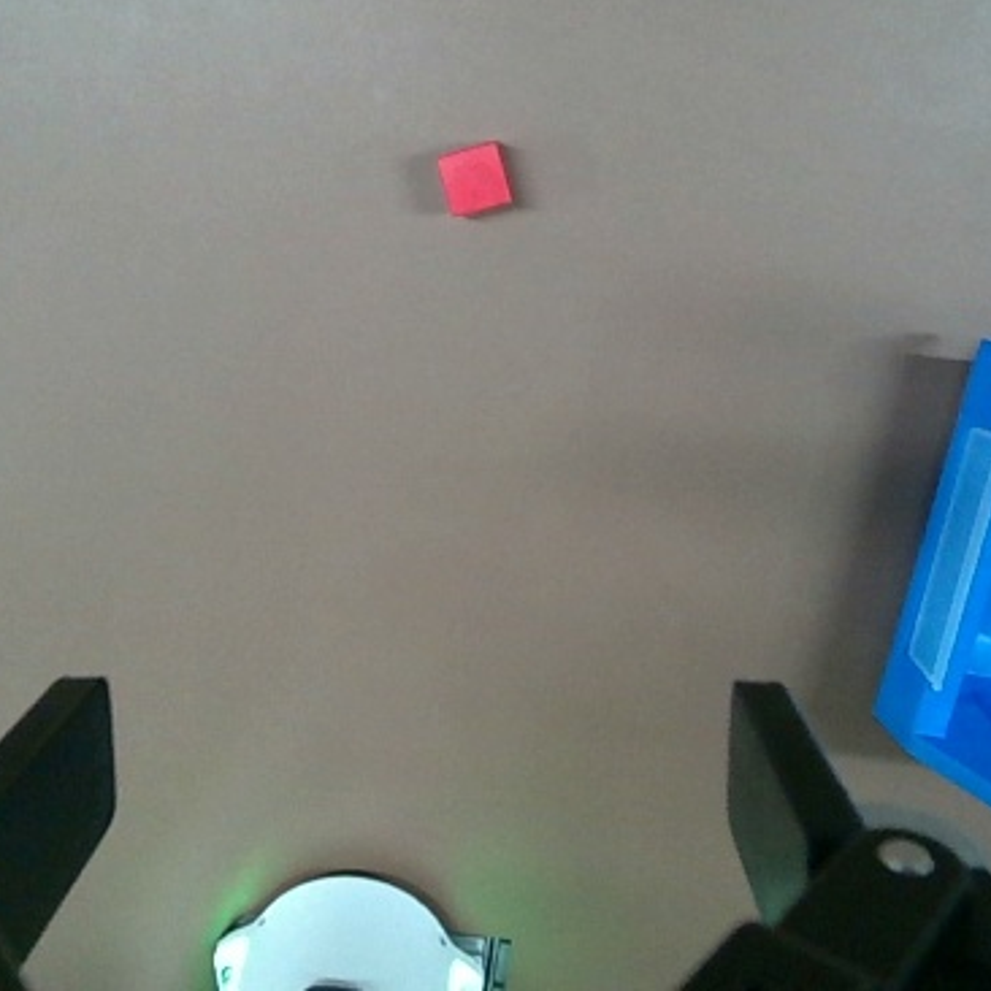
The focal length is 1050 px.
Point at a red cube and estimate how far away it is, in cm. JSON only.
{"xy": [472, 177], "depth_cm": 58.5}
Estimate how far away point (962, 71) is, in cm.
58.3
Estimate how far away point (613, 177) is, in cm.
60.2
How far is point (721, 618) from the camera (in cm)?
65.4
